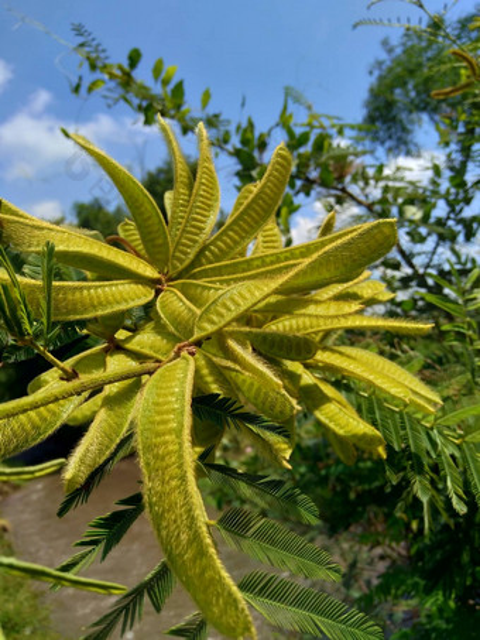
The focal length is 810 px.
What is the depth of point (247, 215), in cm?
25.4
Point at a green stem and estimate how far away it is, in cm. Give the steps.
Pixel: (54, 360)
Edges: (31, 341), (74, 377)
Size in the image = sqrt((74 - 31)**2 + (377 - 341)**2) = 56 px
Actual size ~ 1.4 cm
Depth = focal length * actual size / size in the image = 810 * 1.4 / 56 = 20.2 cm
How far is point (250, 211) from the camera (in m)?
0.25
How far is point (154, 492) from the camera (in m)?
0.18
